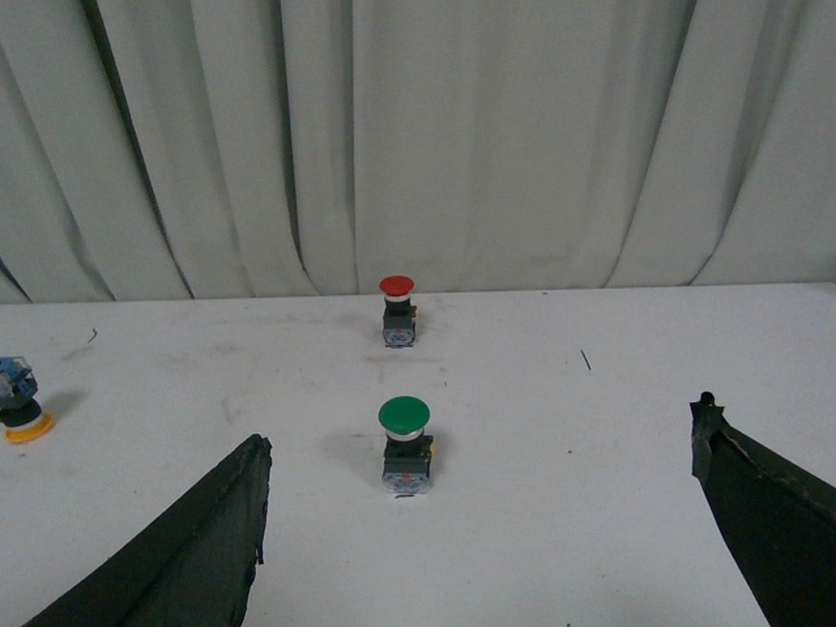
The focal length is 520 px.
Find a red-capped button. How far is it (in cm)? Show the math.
Position in the image: (396, 286)
Endpoints: (379, 286), (413, 286)
Span in pixels = 413 − 379 = 34 px
Real span ≈ 3.7 cm
Depth = focal length × real span / span in pixels = 520 × 3.7 / 34 = 56.6 cm
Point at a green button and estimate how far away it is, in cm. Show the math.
Position in the image: (405, 414)
Endpoints: (379, 415), (429, 415)
Span in pixels = 429 − 379 = 50 px
Real span ≈ 3.7 cm
Depth = focal length × real span / span in pixels = 520 × 3.7 / 50 = 38.5 cm
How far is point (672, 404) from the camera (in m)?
0.503
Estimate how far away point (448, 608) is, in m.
0.337
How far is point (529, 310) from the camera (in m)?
0.667
